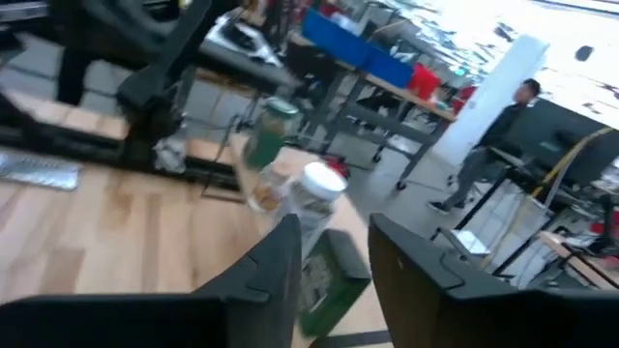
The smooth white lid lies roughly 0.198 m from the fingertips.
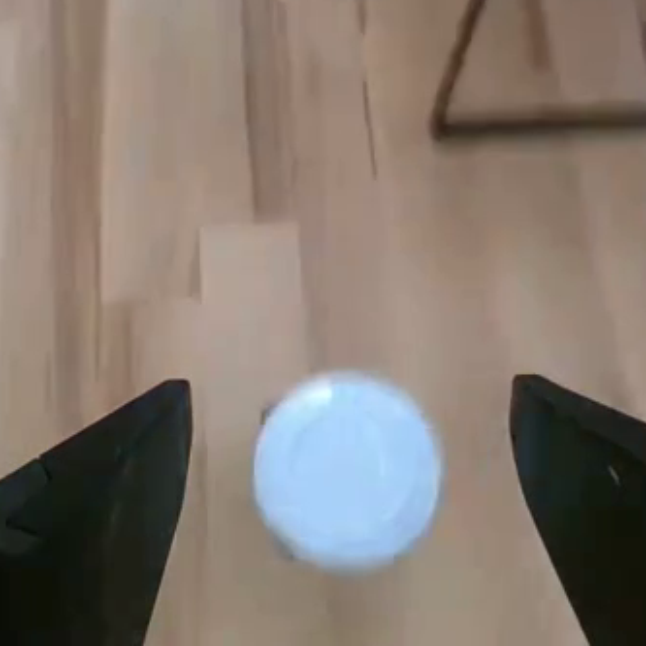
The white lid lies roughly 0.046 m from the fingertips.
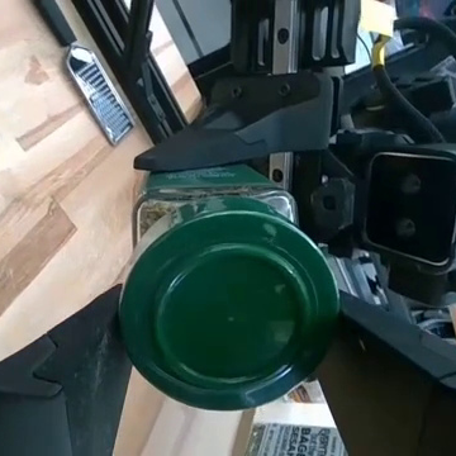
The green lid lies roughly 0.027 m from the fingertips.
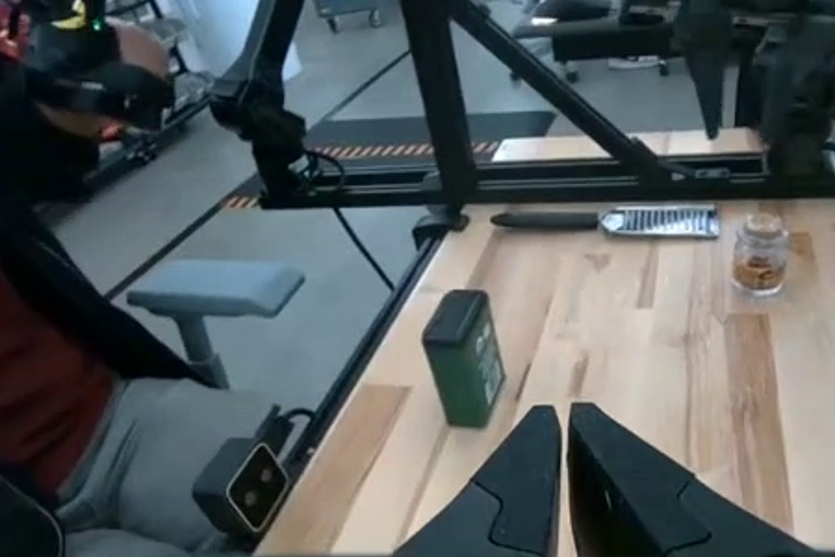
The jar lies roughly 0.413 m from the fingertips.
